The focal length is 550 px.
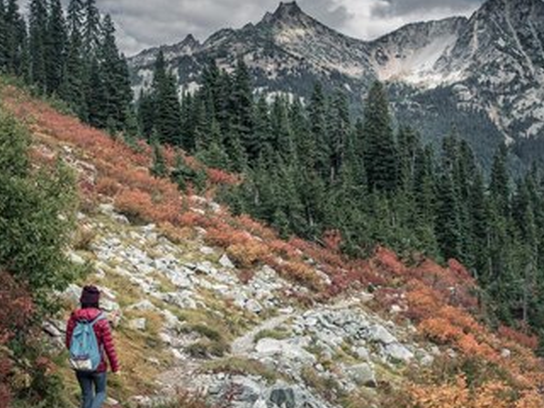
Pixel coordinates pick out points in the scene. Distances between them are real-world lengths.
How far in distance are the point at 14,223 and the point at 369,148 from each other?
6112 cm

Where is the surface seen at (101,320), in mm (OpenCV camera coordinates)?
(-2759, 1896, 9127)

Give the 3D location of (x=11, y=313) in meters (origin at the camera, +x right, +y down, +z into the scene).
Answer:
(-3.77, 1.60, 8.23)

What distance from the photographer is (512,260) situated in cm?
6407

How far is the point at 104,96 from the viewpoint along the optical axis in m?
60.0

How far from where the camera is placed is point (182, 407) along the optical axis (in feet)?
27.5

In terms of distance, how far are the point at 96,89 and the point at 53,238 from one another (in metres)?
54.4

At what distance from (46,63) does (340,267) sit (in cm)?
6123

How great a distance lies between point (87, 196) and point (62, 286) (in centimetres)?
1575

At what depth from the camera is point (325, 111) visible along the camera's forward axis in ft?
234

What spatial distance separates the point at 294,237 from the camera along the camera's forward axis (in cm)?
3622

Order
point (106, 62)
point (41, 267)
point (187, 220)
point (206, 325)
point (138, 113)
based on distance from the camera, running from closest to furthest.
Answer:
point (41, 267), point (206, 325), point (187, 220), point (106, 62), point (138, 113)

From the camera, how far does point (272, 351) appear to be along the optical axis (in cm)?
1694

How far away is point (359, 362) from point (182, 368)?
7.49 meters

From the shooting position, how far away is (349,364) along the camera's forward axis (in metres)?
18.4

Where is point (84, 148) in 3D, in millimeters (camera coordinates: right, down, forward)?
(-11122, -3277, 33678)

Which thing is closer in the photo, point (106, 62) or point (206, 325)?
point (206, 325)

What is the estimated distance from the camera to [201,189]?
3659cm

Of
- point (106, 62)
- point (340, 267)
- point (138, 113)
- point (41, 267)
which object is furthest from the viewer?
point (138, 113)

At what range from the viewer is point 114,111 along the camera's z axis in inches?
2361

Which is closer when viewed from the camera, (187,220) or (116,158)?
(187,220)

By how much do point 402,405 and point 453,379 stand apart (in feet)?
19.4

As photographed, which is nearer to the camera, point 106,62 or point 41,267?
point 41,267
